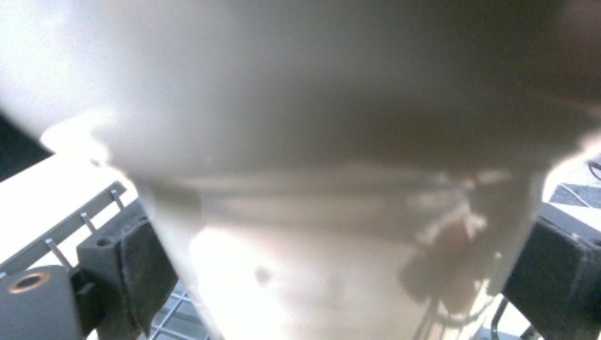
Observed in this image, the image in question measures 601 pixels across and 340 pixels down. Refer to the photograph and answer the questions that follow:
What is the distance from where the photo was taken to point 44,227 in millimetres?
313

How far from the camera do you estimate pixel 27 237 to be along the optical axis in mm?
301

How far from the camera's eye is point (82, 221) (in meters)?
0.16
